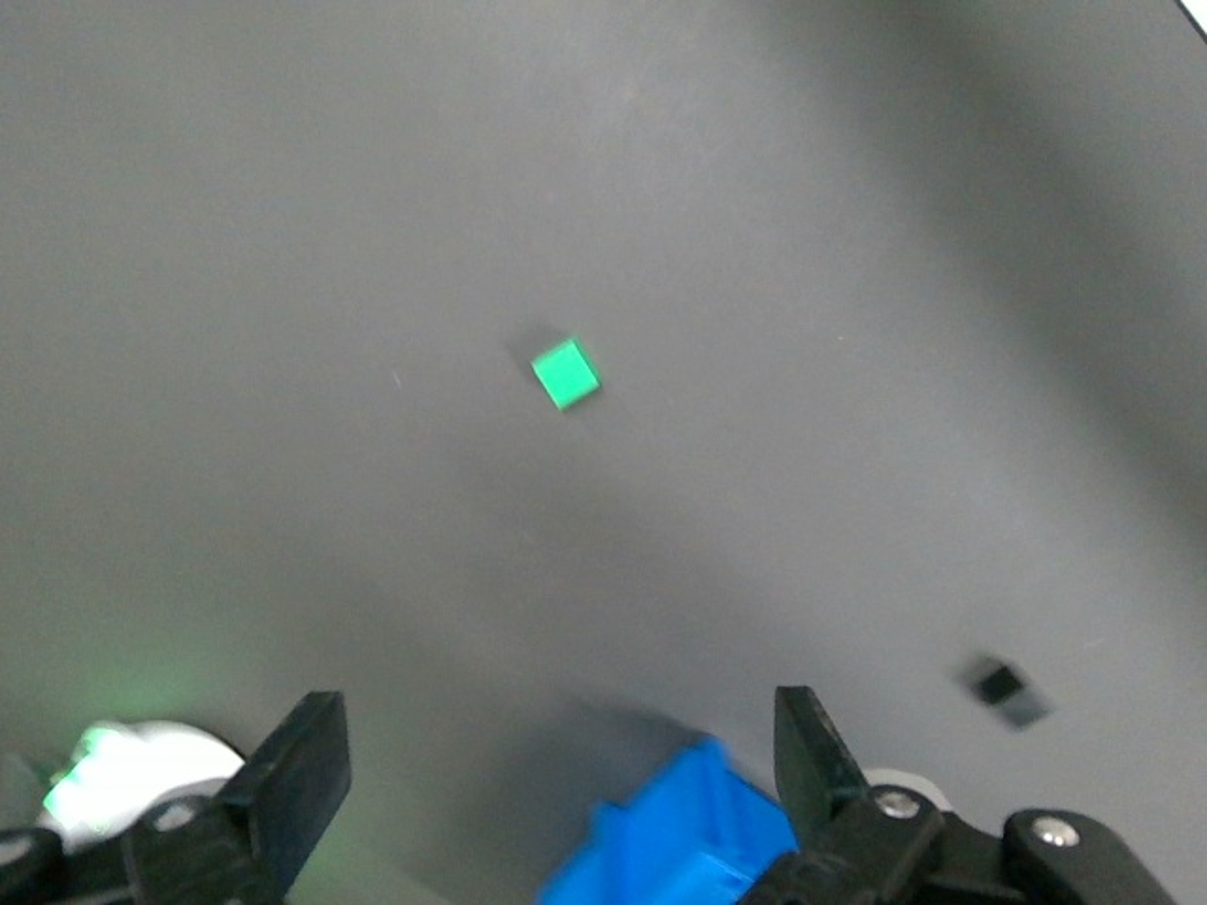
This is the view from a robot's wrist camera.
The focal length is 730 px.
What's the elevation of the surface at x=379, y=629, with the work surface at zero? 0.000 m
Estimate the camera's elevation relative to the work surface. 0.557 m
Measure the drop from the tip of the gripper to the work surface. 0.417 m
